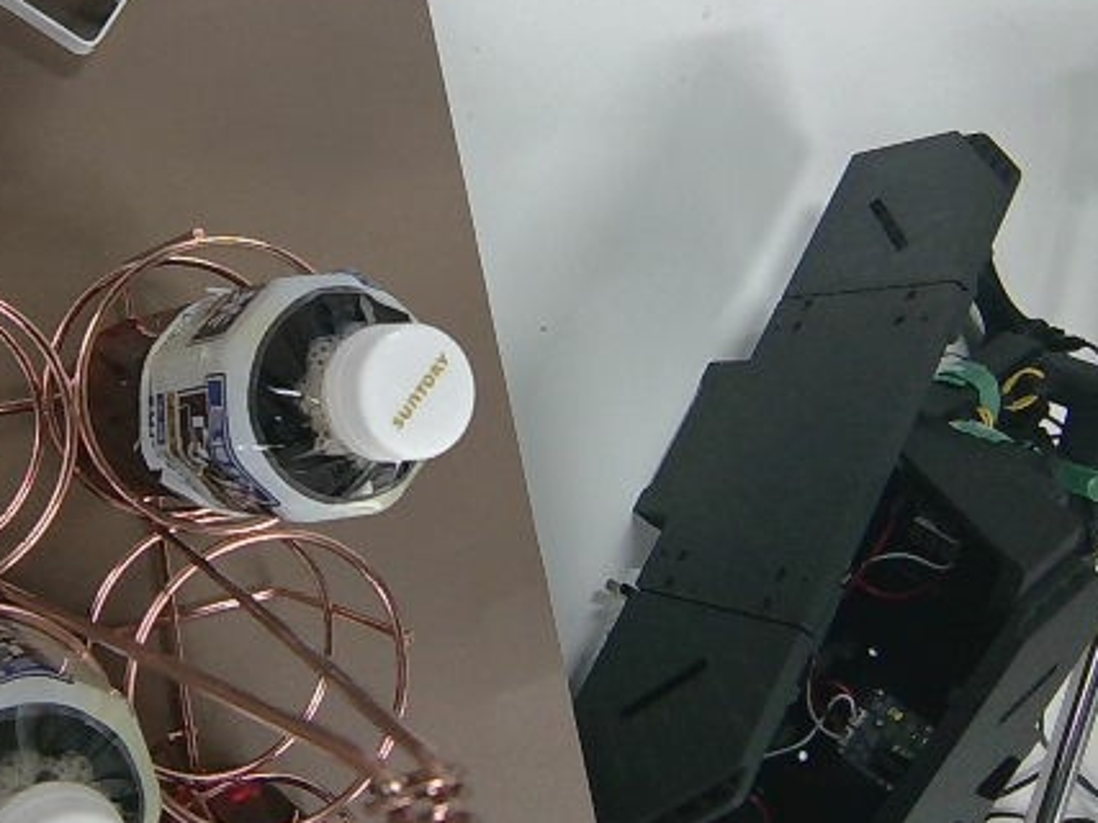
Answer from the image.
**Question:** If the two vertical halves of the frame changed places, would the white-capped bottle at pixel (325,392) be found to the right of the centre line?
**Answer:** yes

**Question:** In an unaltered print of this photo, which half, left or right, should you tell a friend to check for the white-capped bottle at pixel (325,392)?
**Answer:** left

